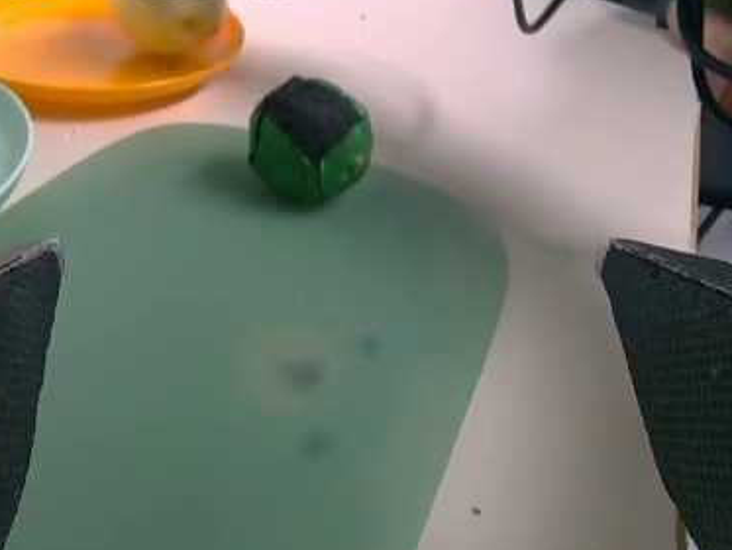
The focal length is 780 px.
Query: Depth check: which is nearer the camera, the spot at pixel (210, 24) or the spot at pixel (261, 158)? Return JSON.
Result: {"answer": "spot at pixel (261, 158)"}
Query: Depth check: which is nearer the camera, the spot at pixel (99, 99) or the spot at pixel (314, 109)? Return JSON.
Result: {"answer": "spot at pixel (314, 109)"}
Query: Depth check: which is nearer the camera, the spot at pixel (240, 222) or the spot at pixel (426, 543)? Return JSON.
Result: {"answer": "spot at pixel (426, 543)"}
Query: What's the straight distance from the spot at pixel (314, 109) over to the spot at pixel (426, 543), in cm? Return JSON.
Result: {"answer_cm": 18.5}
